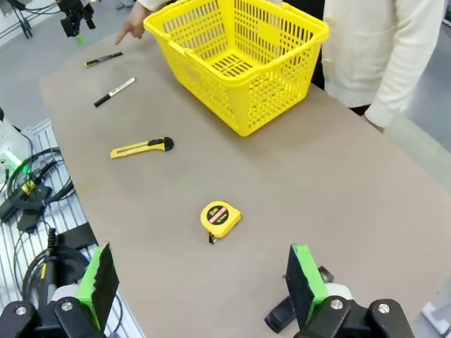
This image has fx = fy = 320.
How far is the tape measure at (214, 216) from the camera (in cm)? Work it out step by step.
Real span ≈ 6.0 cm
Edges: (205, 207), (229, 231)
Span in pixels = sqrt((229 - 205)^2 + (231 - 207)^2) = 34 px
Distance = focal length * real span / span in pixels = 320 * 6.0 / 34 = 56.5 cm
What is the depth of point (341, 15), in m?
0.601
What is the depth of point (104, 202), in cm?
62.7
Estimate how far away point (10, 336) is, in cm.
7.1
